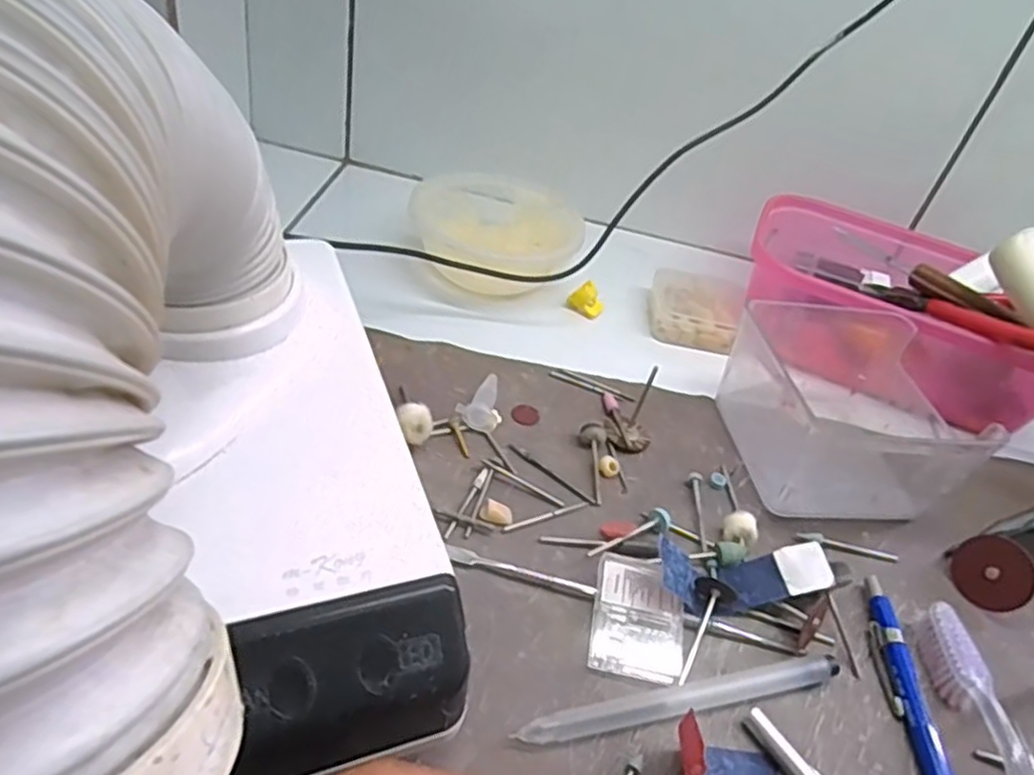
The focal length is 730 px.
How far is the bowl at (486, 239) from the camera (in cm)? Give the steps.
Edge pixels: (410, 195), (583, 244)
Physical span across the line of sight ≈ 11.0 cm
Apparent span = sqrt((583 - 410)^2 + (244 - 195)^2) = 180 px
Depth = focal length * physical span / apparent span = 730 * 11.0 / 180 = 44.6 cm
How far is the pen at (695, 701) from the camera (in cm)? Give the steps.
Edge pixels: (509, 738), (839, 665)
Physical span across the line of sight ≈ 11.9 cm
Apparent span = sqrt((839 - 509)^2 + (738 - 665)^2) = 338 px
Depth = focal length * physical span / apparent span = 730 * 11.9 / 338 = 25.7 cm
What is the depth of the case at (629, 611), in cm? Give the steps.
Edge pixels: (636, 560), (636, 679)
Physical span across the line of sight ≈ 4.6 cm
Apparent span = 679 - 560 = 119 px
Depth = focal length * physical span / apparent span = 730 * 4.6 / 119 = 28.2 cm
